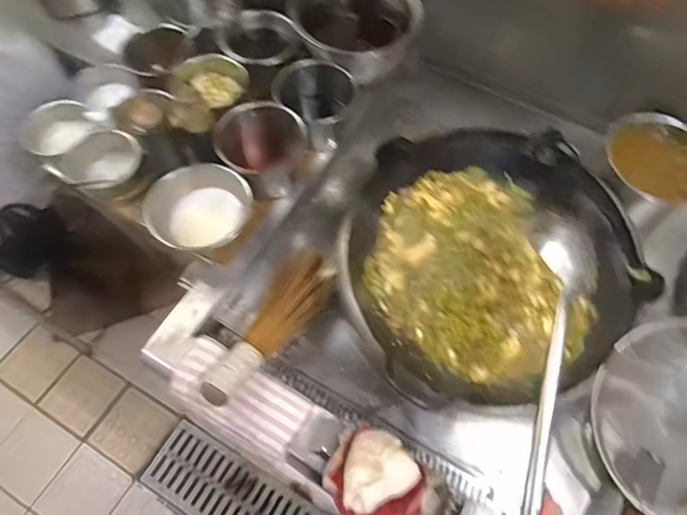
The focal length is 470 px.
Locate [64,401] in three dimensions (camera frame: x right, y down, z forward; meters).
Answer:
(-0.849, 0.439, 1.505)

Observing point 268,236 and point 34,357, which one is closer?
point 268,236

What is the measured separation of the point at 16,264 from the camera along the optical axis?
1.616 meters

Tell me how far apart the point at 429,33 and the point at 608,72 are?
0.490 meters

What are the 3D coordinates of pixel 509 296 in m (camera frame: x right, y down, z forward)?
(0.253, 0.058, 0.707)

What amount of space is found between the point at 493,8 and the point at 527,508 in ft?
3.968

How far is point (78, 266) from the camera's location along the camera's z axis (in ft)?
5.576

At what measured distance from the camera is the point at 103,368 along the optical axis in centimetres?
155.3

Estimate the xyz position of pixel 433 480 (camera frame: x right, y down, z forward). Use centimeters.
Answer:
(12.3, 29.9, 64.3)

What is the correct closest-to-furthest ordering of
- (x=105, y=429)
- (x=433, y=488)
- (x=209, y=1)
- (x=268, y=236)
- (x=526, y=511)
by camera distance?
(x=526, y=511) → (x=433, y=488) → (x=268, y=236) → (x=209, y=1) → (x=105, y=429)

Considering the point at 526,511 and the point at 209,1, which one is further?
the point at 209,1

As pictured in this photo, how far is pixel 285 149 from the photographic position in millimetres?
873

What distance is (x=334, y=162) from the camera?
101.0 centimetres

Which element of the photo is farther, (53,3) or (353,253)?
(53,3)

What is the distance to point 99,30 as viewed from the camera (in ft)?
3.393

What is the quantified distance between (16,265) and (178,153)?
108.3 cm

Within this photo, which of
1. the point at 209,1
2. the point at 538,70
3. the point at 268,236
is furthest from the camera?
the point at 538,70

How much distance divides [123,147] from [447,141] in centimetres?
61.3

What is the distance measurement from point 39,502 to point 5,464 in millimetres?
167

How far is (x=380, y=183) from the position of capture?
878mm

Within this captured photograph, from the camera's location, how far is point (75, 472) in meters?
1.413

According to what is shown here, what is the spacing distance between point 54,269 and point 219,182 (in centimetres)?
112.8

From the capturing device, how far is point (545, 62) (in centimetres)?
127.7
